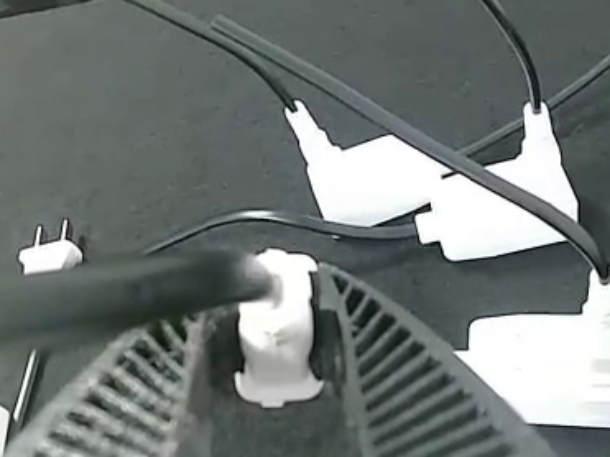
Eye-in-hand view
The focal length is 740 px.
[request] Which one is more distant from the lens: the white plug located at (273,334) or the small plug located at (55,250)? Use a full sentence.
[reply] Depth comparison of the white plug located at (273,334) and the small plug located at (55,250): the farther is the small plug.
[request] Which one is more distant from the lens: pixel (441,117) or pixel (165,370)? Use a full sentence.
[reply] Depth comparison of pixel (441,117) and pixel (165,370): the farther is pixel (441,117).
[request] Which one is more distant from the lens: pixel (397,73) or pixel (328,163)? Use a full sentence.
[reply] Depth comparison of pixel (397,73) and pixel (328,163): the farther is pixel (397,73).
